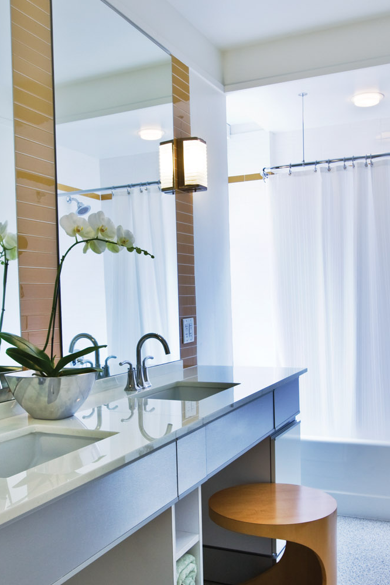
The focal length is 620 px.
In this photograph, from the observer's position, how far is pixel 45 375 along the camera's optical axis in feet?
5.55

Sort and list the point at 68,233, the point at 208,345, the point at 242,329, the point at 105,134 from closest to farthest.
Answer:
the point at 68,233 < the point at 105,134 < the point at 208,345 < the point at 242,329

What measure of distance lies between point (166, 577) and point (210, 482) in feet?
3.36

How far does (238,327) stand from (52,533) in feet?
11.9

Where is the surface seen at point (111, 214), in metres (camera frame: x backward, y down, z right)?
(-2.54, -0.31, -0.34)

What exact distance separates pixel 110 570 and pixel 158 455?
1.62 ft

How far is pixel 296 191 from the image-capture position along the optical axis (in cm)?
377

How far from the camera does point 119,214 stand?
2617mm

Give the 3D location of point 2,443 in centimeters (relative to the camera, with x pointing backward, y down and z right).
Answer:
(-152, 38, -48)

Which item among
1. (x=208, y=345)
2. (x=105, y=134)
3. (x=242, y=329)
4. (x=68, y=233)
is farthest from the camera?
(x=242, y=329)

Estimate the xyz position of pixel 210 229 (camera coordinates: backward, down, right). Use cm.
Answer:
(-341, -34, 8)

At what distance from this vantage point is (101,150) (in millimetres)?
2439

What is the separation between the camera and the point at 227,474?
257cm

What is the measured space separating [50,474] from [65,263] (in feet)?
3.48

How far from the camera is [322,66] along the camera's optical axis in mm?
3344

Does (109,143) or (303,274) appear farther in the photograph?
(303,274)

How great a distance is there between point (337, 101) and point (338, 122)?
577mm

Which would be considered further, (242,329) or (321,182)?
(242,329)

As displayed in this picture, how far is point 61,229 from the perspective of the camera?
2.10 meters

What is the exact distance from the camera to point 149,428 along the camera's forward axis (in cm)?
156

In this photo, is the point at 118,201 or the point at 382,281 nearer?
the point at 118,201

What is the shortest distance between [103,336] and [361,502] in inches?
71.5

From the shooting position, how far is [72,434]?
156 cm
